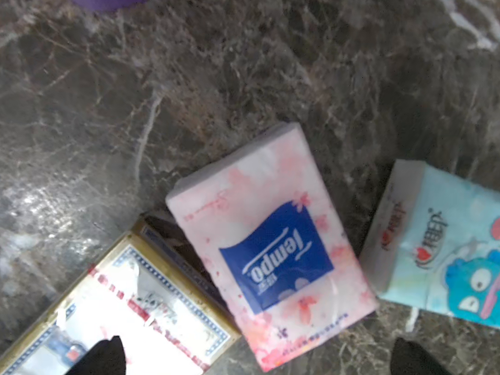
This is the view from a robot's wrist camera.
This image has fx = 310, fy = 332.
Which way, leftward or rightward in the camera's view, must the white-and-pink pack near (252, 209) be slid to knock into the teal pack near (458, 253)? rightward
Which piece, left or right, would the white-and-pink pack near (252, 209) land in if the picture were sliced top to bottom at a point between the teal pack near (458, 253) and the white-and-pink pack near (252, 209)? left
